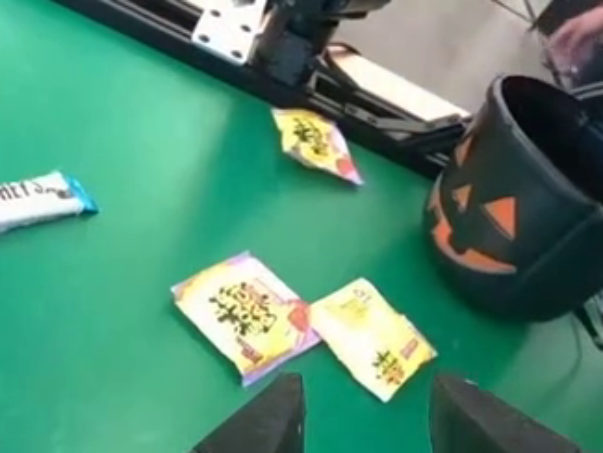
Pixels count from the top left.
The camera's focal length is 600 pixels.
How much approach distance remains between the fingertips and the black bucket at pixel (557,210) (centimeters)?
28.8 centimeters.
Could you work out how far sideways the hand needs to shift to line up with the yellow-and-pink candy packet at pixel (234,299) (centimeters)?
6.3 centimeters to the left.
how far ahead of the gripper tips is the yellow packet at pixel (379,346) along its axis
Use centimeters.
27.1 centimeters.
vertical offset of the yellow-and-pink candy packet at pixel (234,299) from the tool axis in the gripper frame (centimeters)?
7.2 centimeters down.
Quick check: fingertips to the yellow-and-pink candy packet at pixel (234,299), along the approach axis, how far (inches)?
9.9 inches.
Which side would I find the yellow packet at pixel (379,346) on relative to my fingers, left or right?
Right.
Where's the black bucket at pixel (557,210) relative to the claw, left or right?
Right.
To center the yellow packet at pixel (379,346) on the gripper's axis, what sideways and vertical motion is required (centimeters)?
2.9 centimeters to the right / 11.2 centimeters down.
